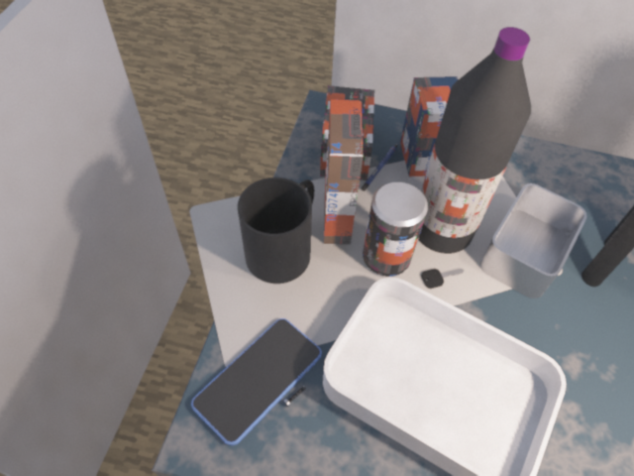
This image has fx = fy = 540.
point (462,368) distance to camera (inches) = 25
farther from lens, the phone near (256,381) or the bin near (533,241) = bin
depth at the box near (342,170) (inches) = 24
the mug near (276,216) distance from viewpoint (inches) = 28
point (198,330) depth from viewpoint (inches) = 59
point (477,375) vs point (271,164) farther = point (271,164)
